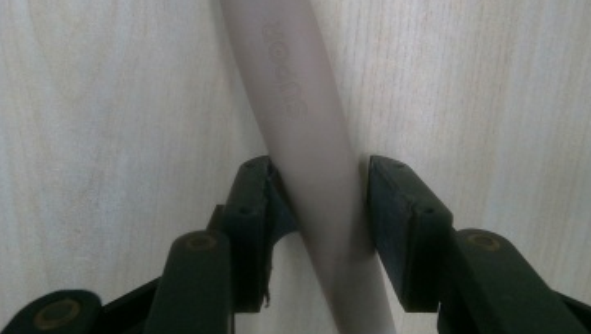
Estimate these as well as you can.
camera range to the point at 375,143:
4.3 inches.
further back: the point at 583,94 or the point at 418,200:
The point at 583,94.
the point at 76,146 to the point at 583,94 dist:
6.0 inches.
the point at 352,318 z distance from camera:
3.8 inches.
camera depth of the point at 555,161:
4.3 inches.
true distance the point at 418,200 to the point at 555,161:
2.6 inches.
